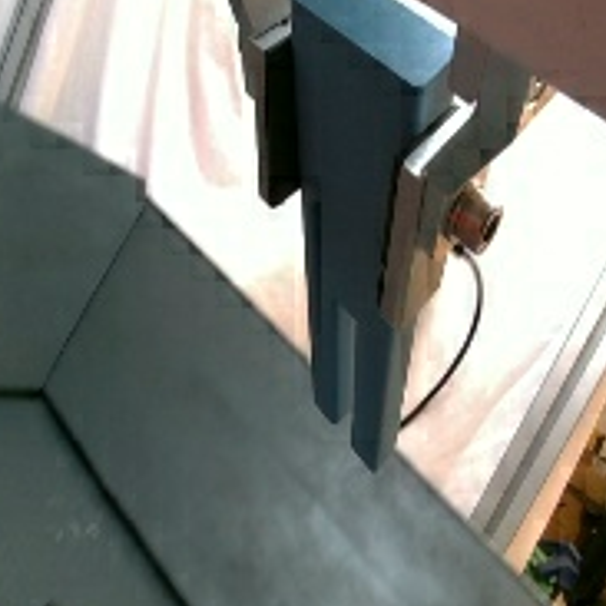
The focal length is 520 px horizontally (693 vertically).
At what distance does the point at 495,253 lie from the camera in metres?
0.553

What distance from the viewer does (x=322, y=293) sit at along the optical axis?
0.604ft

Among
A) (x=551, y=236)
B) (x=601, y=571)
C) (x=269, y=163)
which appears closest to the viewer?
(x=269, y=163)

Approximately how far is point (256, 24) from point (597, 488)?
4.688 metres

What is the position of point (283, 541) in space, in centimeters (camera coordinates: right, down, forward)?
(-1.6, 14.8, 42.2)

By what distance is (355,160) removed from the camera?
0.139 m

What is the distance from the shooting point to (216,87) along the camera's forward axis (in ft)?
2.511

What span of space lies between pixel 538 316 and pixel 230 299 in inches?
12.56

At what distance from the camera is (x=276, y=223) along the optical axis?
704 mm

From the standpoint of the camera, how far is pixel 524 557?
500 mm

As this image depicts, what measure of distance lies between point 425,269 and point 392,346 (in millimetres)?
43

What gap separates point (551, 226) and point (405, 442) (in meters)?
0.227

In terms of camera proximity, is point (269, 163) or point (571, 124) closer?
point (269, 163)

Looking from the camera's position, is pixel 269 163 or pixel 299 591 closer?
pixel 269 163

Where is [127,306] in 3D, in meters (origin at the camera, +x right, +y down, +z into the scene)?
(-0.185, 0.003, 0.551)

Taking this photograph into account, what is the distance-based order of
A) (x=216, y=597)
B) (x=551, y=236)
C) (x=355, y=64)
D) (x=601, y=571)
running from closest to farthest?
(x=355, y=64) < (x=216, y=597) < (x=551, y=236) < (x=601, y=571)

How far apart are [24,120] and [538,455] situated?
54.7 cm

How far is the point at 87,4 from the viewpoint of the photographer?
868 mm

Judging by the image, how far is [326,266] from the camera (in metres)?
0.175

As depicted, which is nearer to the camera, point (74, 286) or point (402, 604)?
point (402, 604)

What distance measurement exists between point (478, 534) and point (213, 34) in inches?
24.70

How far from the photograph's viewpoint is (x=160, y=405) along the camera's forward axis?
1.599 ft

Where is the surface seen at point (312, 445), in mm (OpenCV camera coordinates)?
(9, 98, 472)
